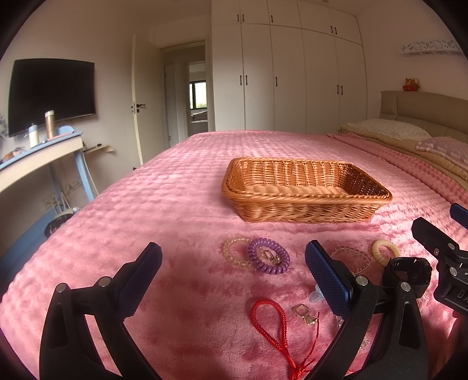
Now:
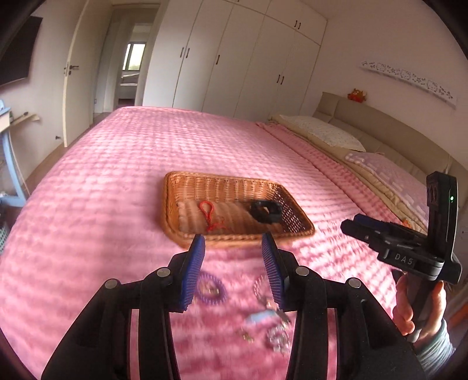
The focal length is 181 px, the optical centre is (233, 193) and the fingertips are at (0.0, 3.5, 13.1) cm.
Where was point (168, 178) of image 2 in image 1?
[234, 162]
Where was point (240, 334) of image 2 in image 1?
[297, 312]
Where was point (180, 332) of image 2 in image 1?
[218, 298]
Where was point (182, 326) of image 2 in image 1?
[222, 292]
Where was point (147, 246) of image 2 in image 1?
[207, 218]
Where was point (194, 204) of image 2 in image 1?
[263, 187]
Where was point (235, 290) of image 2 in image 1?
[300, 261]
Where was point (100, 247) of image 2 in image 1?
[160, 218]
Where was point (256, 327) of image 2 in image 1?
[322, 306]
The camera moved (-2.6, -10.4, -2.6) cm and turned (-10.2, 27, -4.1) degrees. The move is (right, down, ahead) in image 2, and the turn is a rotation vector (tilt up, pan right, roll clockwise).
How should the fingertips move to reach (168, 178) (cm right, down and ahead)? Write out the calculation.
Match in image 1: (234, 162)
Lens distortion: small
Without the rotation = (234, 162) rotated by (10.2, -27, 4.1) degrees = (144, 118)
Shift in y = 118 - 178 = -60 px
Pixels from centre = 118 - 193 = -75 px
Depth = (focal length * move down - pixels from centre * move ahead) / shift = (181 * (-10.4) - (-75) * (-2.6)) / (-60) = (-1882.4 - 195) / (-60) = -2077.4 / (-60) = 34.6 cm
Right of the camera ~ -13.1 cm
Down from the camera ~ -3.0 cm
Offset = (right, down, depth) - fingertips = (-13.1, -3.0, 34.6) - (0.0, 3.5, 13.1) = (-13.1, -6.5, 21.5) cm
Between the fingers? no
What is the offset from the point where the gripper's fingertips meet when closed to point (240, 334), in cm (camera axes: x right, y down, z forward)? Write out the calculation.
Match in image 1: (297, 312)
Lens distortion: too large to triangulate
Depth by eye ~ 18.8 cm
Right of the camera ~ 0.8 cm
Down from the camera ~ 19.1 cm
Offset = (right, down, depth) - fingertips = (0.8, 19.1, 18.8) - (0.0, 3.5, 13.1) = (0.8, 15.6, 5.7) cm
Between the fingers? no
